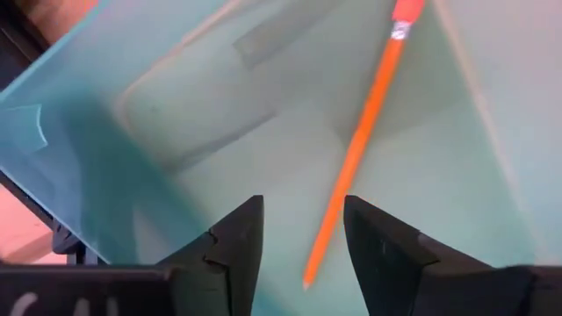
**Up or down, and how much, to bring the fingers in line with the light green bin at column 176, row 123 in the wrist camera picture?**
1.9 centimetres up.

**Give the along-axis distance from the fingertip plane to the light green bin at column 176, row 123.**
Approx. 6.8 centimetres.

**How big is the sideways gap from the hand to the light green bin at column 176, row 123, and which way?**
7.4 centimetres left.

